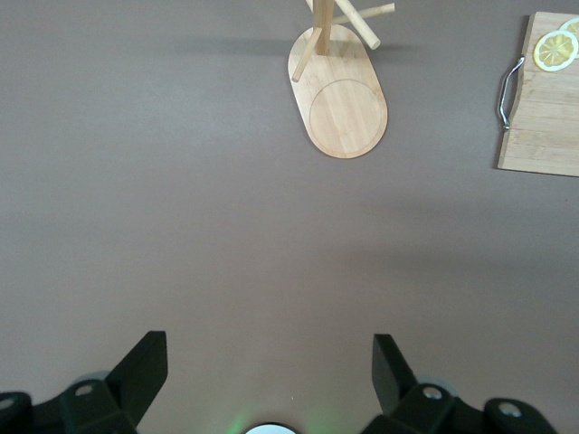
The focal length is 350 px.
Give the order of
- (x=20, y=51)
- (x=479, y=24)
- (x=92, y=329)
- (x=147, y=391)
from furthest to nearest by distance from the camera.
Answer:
(x=92, y=329) → (x=20, y=51) → (x=479, y=24) → (x=147, y=391)

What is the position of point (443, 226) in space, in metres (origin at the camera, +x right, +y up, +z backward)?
(0.267, -0.010, -0.617)

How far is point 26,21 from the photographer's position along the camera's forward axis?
58.7 cm

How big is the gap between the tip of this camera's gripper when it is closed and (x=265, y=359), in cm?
56.5

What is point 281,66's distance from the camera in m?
0.580

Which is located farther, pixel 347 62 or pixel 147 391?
pixel 347 62

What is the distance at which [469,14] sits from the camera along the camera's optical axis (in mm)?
549

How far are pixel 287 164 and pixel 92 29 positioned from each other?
39.7 centimetres

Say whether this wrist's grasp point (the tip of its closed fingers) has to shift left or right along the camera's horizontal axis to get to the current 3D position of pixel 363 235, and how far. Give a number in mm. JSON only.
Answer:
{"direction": "right", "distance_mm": 137}

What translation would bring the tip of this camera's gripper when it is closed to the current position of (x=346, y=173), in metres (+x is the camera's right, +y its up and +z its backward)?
(0.105, 0.145, -0.444)

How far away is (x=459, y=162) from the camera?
594mm

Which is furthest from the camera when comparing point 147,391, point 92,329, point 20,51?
point 92,329

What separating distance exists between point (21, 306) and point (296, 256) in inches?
22.01

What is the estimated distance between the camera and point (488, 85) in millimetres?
568

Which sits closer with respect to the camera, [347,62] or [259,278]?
[347,62]

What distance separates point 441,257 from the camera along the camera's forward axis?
0.628 metres

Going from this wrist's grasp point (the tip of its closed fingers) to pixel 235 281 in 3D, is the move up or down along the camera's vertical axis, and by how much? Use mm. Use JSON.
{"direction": "down", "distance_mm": 52}

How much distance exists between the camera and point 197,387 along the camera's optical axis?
70.8cm

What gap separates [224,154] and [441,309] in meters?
0.485

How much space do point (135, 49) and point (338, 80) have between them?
34.7cm

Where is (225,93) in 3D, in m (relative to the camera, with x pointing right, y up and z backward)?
(-0.113, 0.216, -0.594)

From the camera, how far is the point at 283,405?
0.705 metres

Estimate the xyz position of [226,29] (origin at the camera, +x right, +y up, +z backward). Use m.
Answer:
(-0.108, 0.316, -0.574)

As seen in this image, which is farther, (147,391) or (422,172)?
(422,172)

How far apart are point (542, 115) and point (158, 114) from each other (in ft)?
2.083

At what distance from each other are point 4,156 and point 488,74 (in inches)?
33.65

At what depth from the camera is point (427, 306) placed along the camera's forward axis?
647 mm
